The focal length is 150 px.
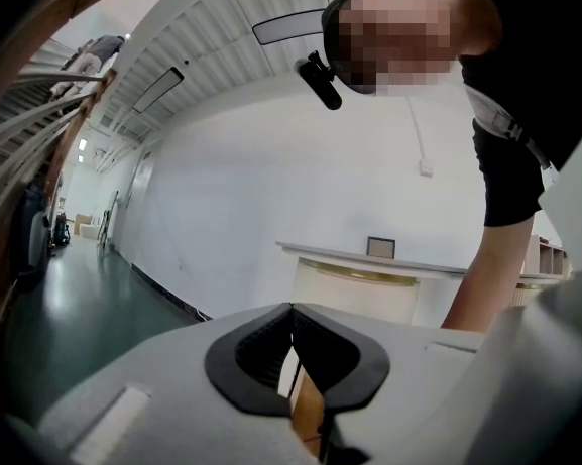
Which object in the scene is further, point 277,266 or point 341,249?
point 277,266

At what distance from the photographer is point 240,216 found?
113.7 centimetres

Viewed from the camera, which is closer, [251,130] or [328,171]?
[328,171]

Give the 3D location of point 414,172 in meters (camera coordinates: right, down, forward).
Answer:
(0.815, -0.392, 0.802)

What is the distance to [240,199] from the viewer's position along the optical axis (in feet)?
3.821

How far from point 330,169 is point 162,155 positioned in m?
2.634

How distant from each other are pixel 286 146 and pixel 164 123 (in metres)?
3.306

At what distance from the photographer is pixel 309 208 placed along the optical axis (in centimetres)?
97.8

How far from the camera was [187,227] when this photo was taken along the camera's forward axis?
1331 mm

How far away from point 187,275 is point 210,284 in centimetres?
32.6

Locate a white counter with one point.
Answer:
(371, 277)

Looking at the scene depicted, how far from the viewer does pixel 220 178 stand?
128.6cm

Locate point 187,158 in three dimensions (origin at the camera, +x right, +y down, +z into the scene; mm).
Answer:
(-1294, -913, 1561)

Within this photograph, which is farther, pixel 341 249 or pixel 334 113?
pixel 334 113

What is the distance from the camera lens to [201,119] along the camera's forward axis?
167.2cm

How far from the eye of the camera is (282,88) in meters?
1.290

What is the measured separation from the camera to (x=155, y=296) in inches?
51.50

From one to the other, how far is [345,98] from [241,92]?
1394 mm
